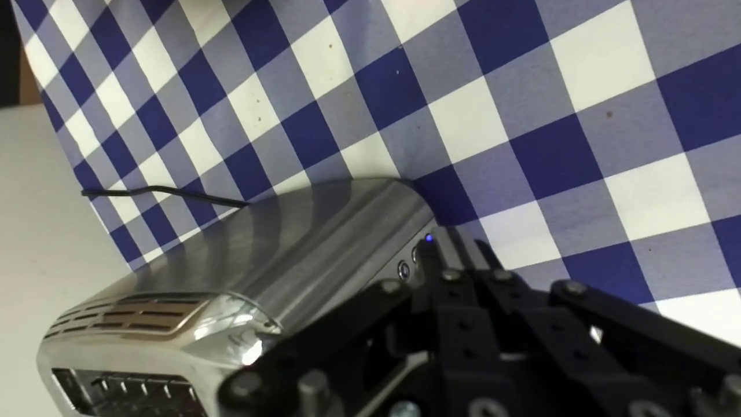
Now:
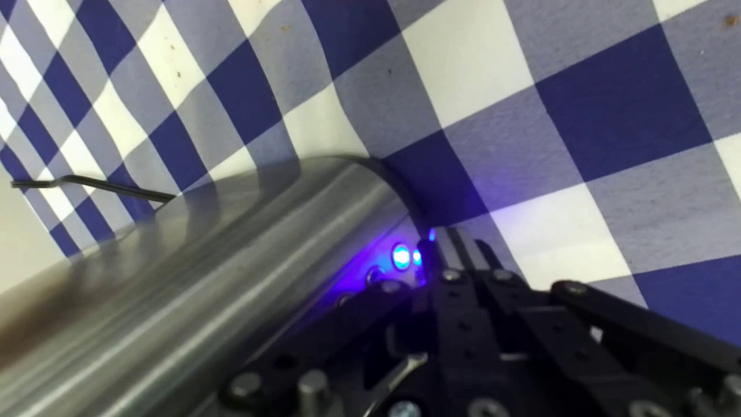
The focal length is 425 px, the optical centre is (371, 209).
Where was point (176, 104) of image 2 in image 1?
[252, 139]
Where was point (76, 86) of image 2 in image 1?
[166, 121]
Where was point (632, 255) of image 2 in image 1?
[565, 244]
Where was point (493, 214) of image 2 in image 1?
[481, 220]
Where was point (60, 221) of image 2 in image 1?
[123, 224]
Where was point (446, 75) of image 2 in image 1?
[454, 132]
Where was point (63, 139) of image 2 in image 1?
[144, 159]
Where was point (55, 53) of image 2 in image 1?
[153, 96]
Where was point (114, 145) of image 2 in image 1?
[192, 165]
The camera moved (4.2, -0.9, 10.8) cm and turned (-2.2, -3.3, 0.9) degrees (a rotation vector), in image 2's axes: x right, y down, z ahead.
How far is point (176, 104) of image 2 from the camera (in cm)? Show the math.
In image 1: (252, 139)
Lens distortion: small
Without the rotation = (252, 139) rotated by (2.2, 3.3, -0.9) degrees = (276, 125)
Parallax in x = 276 - 176 = 100 px
Pixels from centre = 276 - 371 = -95 px
Depth = (focal length × move right - pixels from centre × move ahead) / parallax = (425 × 4.2 - (-95) × 10.8) / 100 = (1785 - (-1026)) / 100 = 2811 / 100 = 28.1 cm
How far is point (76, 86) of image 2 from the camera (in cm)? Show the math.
In image 1: (166, 121)
Lens distortion: small
Without the rotation = (166, 121) rotated by (2.2, 3.3, -0.9) degrees = (192, 109)
Parallax in x = 192 - 76 = 116 px
Pixels from centre = 192 - 371 = -179 px
Depth = (focal length × move right - pixels from centre × move ahead) / parallax = (425 × 4.2 - (-179) × 10.8) / 116 = (1785 - (-1933.2)) / 116 = 3718.2 / 116 = 32.1 cm
